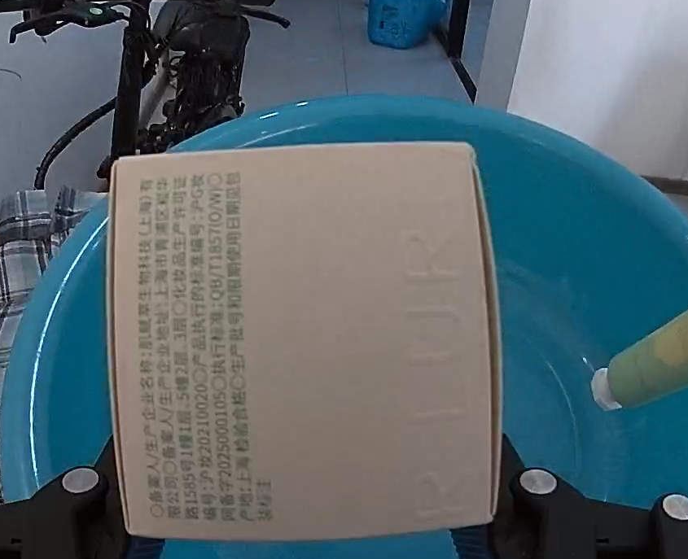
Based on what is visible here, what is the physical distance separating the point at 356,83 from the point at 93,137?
3.908 feet

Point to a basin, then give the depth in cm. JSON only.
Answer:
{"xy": [595, 210], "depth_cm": 26.9}

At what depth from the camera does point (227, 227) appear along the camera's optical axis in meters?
0.067

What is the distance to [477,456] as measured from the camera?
68 mm

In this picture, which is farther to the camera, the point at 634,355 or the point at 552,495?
the point at 634,355

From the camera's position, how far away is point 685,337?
0.130 m

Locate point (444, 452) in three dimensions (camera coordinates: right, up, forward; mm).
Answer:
(14, -25, 68)

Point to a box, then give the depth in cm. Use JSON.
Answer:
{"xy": [302, 340], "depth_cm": 6.7}

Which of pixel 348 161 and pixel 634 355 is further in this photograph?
pixel 634 355

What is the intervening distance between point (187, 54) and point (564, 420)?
1019 millimetres

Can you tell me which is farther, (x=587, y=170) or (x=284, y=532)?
(x=587, y=170)

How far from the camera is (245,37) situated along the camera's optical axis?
1273 millimetres

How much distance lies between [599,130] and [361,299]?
1756 mm

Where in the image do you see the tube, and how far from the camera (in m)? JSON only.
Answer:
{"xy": [685, 347], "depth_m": 0.130}

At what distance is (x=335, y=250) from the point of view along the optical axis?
0.068 m

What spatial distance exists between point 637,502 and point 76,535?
25.5 cm

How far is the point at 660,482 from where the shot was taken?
203 mm

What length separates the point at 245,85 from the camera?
6.725ft

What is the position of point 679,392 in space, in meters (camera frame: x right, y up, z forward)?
(0.179, -0.062, 0.219)

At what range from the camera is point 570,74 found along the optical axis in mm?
1347
